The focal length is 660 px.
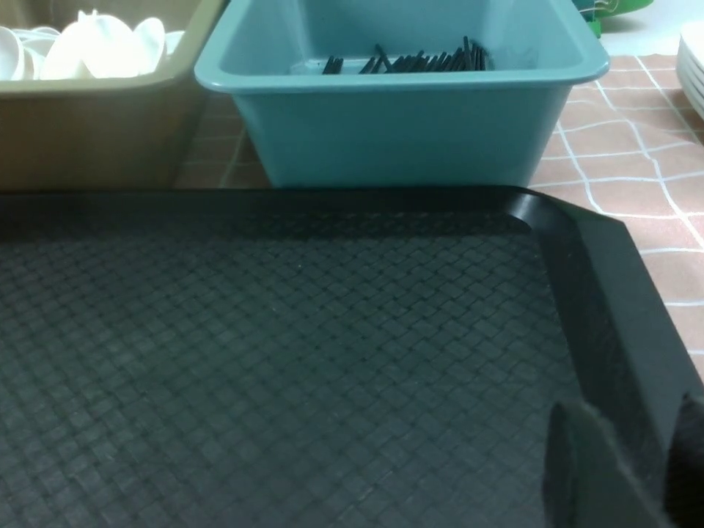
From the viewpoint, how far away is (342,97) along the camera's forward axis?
365 millimetres

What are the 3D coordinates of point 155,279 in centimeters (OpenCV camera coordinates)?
(-10.7, 0.9, 37.1)

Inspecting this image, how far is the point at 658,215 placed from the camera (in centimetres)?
39.9

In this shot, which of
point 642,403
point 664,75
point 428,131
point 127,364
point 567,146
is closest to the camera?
point 642,403

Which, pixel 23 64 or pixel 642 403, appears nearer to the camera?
pixel 642 403

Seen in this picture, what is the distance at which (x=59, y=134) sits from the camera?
0.396m

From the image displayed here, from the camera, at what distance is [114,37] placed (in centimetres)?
50.9

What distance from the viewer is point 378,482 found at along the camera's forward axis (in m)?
0.259

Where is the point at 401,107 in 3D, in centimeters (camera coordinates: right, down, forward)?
(2.8, -8.7, 37.0)

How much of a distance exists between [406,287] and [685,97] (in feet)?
1.112

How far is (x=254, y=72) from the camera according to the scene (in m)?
0.454

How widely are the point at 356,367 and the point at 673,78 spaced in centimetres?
43.3

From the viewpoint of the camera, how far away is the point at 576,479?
83 millimetres

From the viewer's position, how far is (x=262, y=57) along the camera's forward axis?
486 millimetres

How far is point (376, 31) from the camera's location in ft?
1.985

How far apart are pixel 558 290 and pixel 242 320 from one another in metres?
0.162

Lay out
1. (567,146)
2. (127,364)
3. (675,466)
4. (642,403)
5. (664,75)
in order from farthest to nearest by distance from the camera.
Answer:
(664,75) > (567,146) > (127,364) > (642,403) > (675,466)

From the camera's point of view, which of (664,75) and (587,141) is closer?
(587,141)

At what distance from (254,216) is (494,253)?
5.80 inches

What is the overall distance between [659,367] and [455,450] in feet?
0.293

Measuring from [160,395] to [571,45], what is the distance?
0.295 metres

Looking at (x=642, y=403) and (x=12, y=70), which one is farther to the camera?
(x=12, y=70)

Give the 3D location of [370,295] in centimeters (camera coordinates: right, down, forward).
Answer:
(1.0, 1.6, 34.9)
